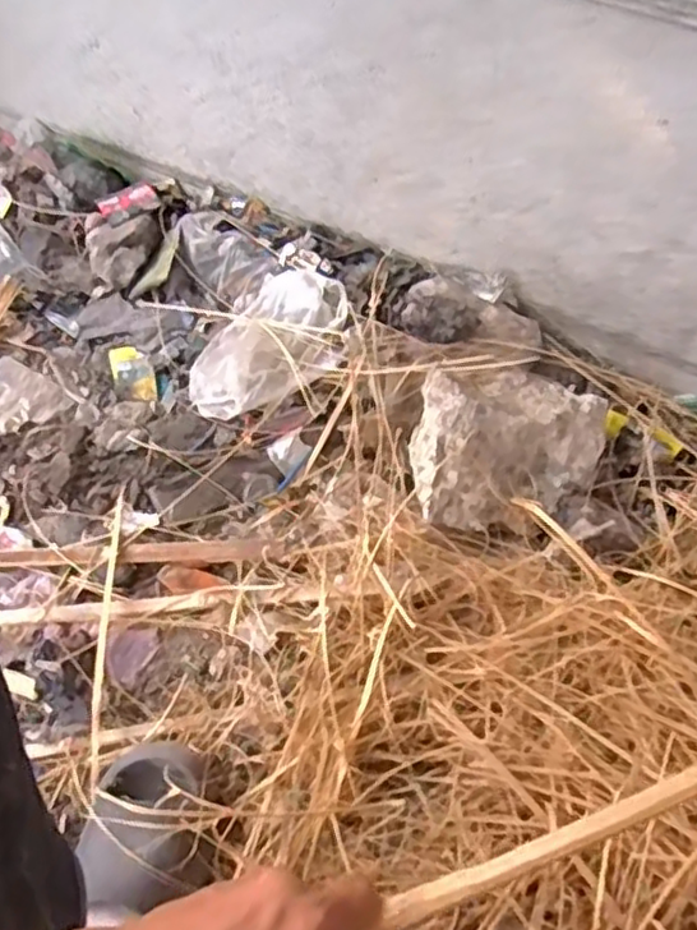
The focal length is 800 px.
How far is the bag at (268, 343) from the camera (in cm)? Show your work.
Opposite edges: (335, 279), (210, 418)
Real size ≈ 25.2 cm
Size in the image = √((335 - 210)² + (418 - 279)²) = 187 px
Distance = focal length · real size / size in the image = 800 · 25.2 / 187 = 107.8 cm
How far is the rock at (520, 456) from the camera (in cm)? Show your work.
Opposite edges: (407, 447), (604, 447)
Real size ≈ 23.1 cm
Size in the image = 604 - 407 = 197 px
Distance = focal length · real size / size in the image = 800 · 23.1 / 197 = 93.8 cm
